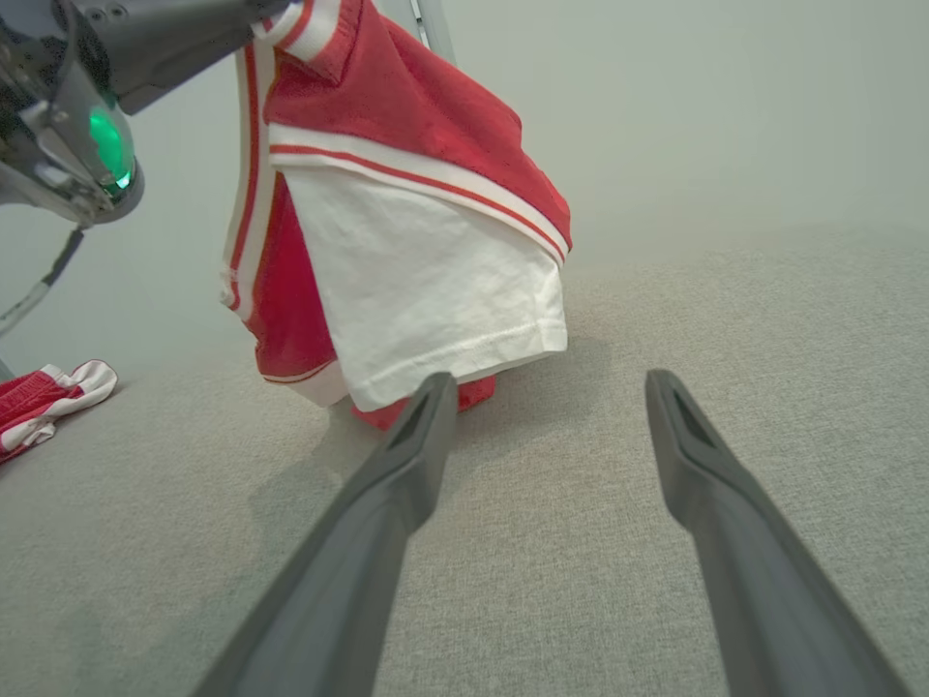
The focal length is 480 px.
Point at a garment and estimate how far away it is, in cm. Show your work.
Position in the image: (402, 240)
Opposite edges: (390, 405), (408, 35)
Apparent span = sqrt((408 - 390)^2 + (405 - 35)^2) = 370 px
Real span ≈ 17.6 cm
Distance from the camera = focal length * real span / apparent span = 480 * 17.6 / 370 = 22.8 cm
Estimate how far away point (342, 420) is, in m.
0.343
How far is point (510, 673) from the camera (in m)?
0.191
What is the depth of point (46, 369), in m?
0.458
